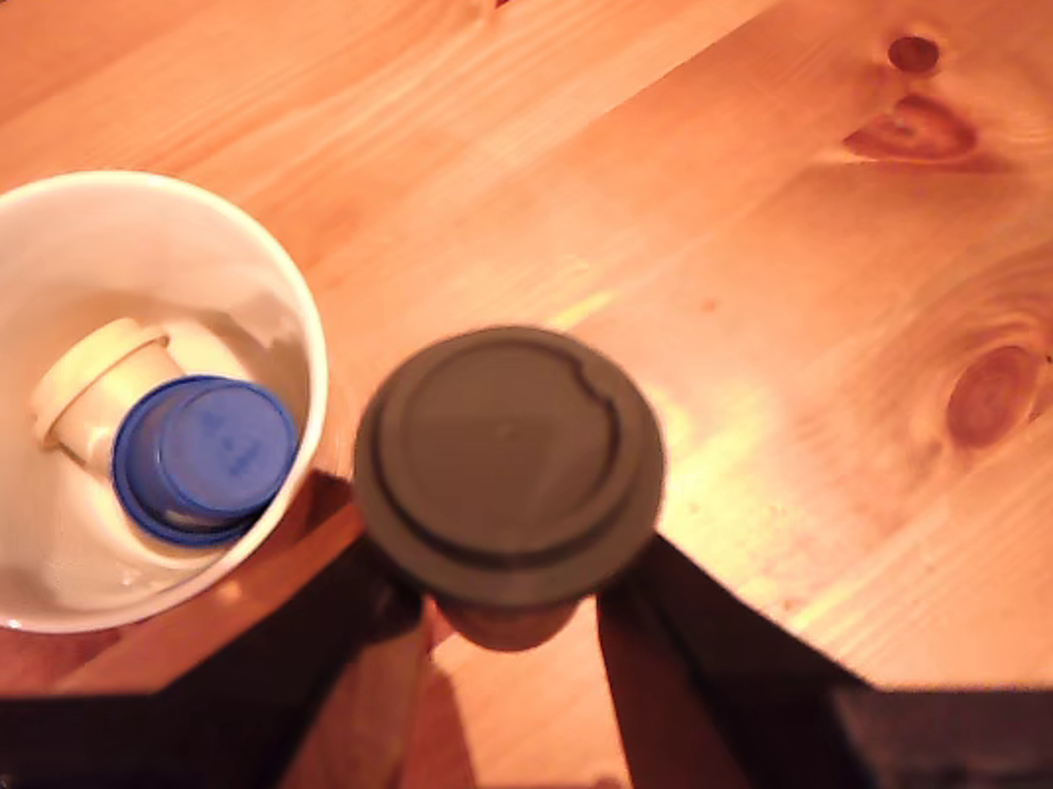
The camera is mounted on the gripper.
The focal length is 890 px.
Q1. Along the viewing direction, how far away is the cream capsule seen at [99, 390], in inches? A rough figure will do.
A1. approx. 8 inches

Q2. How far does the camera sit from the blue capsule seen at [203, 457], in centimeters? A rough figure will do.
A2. approx. 15 centimeters

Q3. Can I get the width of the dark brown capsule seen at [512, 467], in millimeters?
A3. approx. 31 millimeters

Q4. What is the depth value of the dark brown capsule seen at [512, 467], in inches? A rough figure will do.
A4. approx. 3 inches

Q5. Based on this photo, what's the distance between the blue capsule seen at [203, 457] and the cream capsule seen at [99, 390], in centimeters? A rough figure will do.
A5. approx. 5 centimeters

